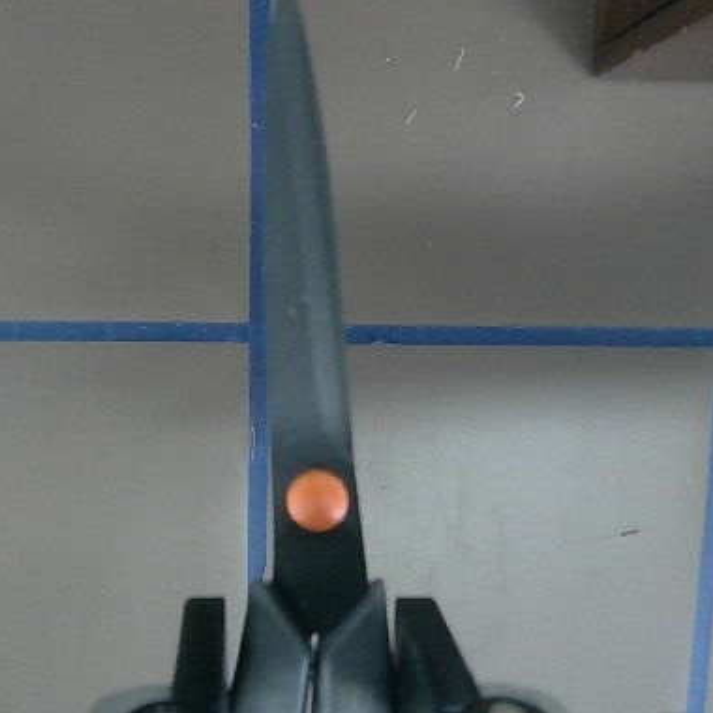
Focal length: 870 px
<question>open gripper how much for the blade?</question>
<answer>12 mm</answer>
<question>What is the length of the blade at its widest or tallest, whichever is longer?</question>
<answer>102 mm</answer>
